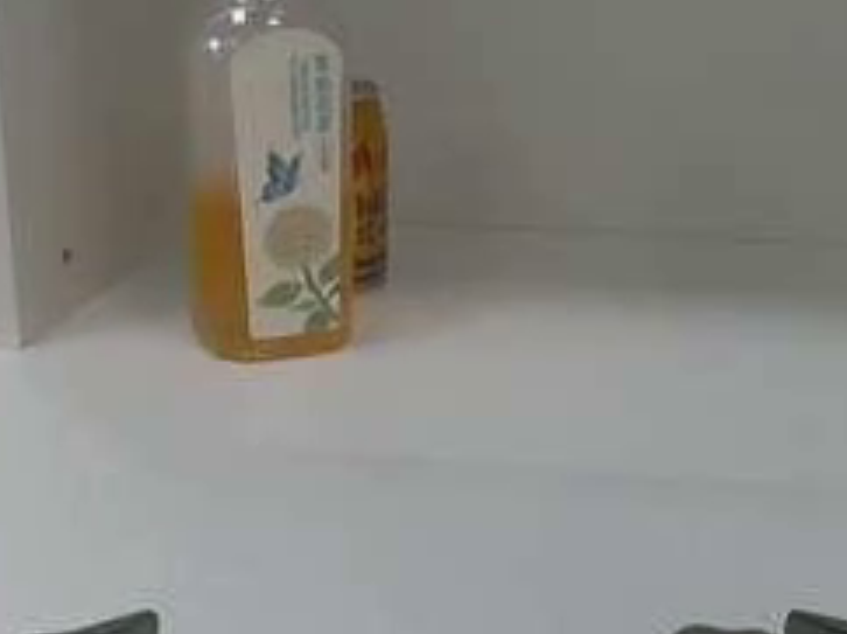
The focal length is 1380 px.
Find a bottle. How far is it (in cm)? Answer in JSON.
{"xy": [271, 173], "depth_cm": 51.9}
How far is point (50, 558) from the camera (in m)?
0.387
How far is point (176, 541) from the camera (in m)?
0.395
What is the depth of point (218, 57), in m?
0.509
